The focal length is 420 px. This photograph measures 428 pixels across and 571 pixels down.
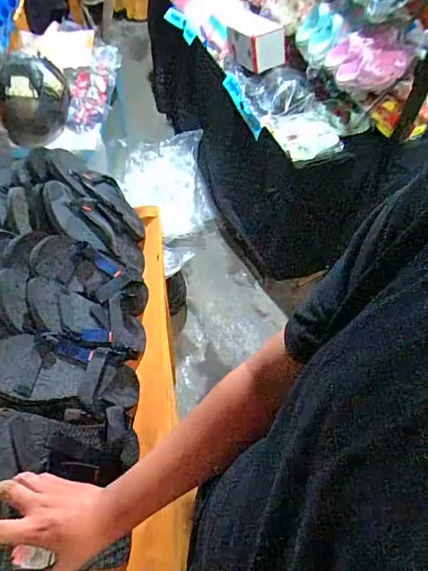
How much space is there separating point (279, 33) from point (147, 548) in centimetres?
146.9

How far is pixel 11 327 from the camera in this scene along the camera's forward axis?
0.713 m

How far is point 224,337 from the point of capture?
1.728 metres

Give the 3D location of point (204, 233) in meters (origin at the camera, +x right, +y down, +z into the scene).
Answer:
(-0.048, -0.248, 2.019)

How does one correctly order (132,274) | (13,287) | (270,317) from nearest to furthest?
(13,287)
(132,274)
(270,317)

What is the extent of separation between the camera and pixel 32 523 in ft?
1.630

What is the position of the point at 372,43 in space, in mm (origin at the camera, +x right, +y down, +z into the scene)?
(441, -671, 1168)

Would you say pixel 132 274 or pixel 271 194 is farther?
pixel 271 194

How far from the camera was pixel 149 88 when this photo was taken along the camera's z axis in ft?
8.564

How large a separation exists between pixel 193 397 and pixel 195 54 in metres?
1.535

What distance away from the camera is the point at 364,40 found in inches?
46.53

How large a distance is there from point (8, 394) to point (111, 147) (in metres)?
1.564

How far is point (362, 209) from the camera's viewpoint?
1609 mm

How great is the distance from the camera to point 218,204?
2017 millimetres

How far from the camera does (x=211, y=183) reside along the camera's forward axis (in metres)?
1.983

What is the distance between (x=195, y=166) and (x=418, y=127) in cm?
102.4

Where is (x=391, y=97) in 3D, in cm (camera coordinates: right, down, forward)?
(56.1, -59.3, 132.6)

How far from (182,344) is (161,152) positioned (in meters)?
0.974

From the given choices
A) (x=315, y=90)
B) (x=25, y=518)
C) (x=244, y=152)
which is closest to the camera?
(x=25, y=518)

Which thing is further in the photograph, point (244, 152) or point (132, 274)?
point (244, 152)

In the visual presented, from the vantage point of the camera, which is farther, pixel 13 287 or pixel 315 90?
pixel 315 90

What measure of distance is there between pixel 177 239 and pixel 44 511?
1.577 metres

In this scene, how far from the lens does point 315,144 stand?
1373mm
